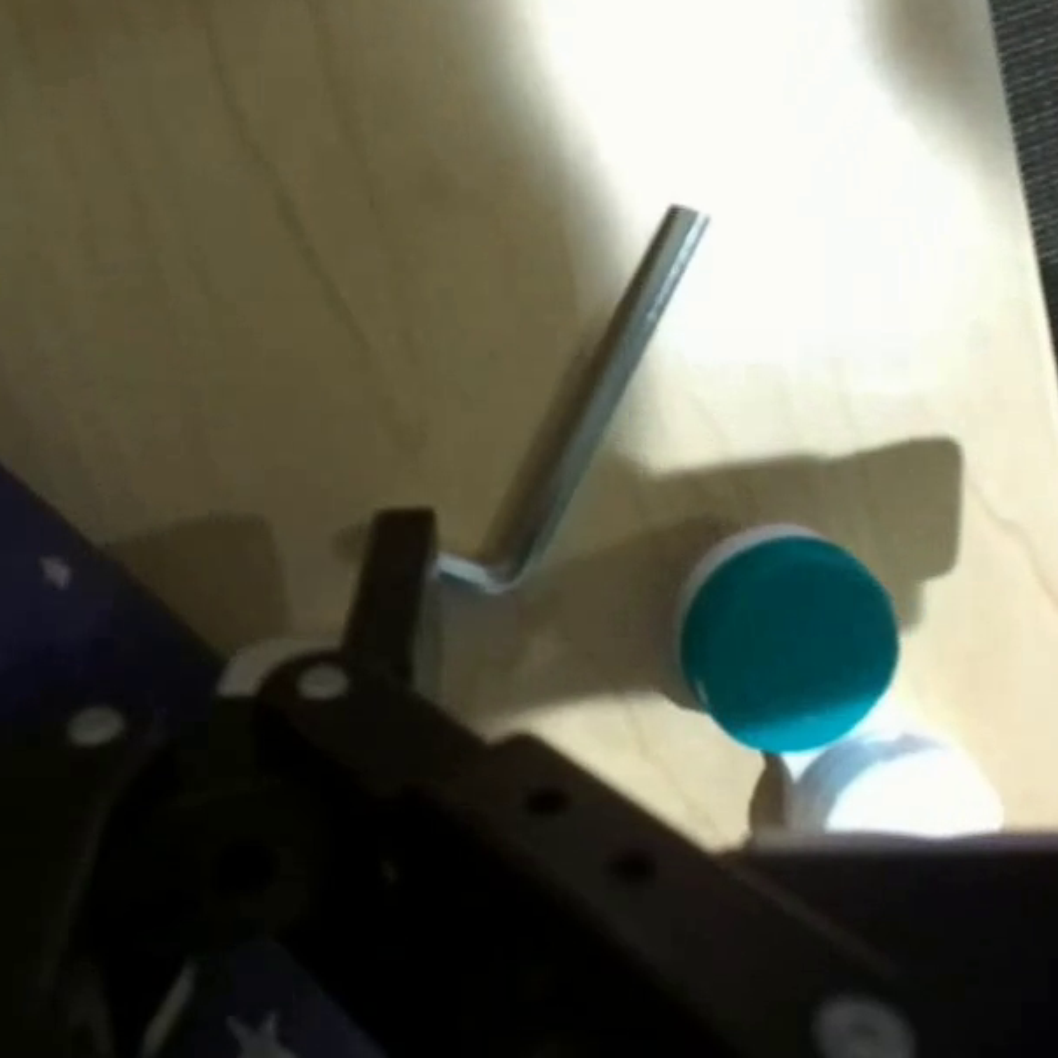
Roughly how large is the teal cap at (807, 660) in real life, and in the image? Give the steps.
True size ≈ 3.2 cm
Edges: (707, 560), (864, 717)
Size in pixels = √((864 - 707)² + (717 - 560)²) = 222 px
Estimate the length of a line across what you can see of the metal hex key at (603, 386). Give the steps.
True size ≈ 5.8 cm
Edges: (471, 587), (700, 240)
Size in pixels = √((700 - 471)² + (587 - 240)²) = 416 px
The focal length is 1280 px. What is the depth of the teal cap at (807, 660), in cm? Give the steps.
Distance from the camera = focal length × true size / size in pixels = 1280 × 3.2 / 222 = 18.5 cm
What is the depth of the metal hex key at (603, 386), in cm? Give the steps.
Distance from the camera = focal length × true size / size in pixels = 1280 × 5.8 / 416 = 17.8 cm
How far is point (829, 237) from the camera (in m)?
0.179
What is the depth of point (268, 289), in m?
0.164
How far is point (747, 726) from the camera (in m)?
0.181
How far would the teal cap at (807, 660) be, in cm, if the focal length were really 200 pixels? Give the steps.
Distance from the camera = focal length × true size / size in pixels = 200 × 3.2 / 222 = 2.9 cm
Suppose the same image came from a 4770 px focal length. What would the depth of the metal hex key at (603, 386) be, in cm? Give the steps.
Distance from the camera = focal length × true size / size in pixels = 4770 × 5.8 / 416 = 66.5 cm
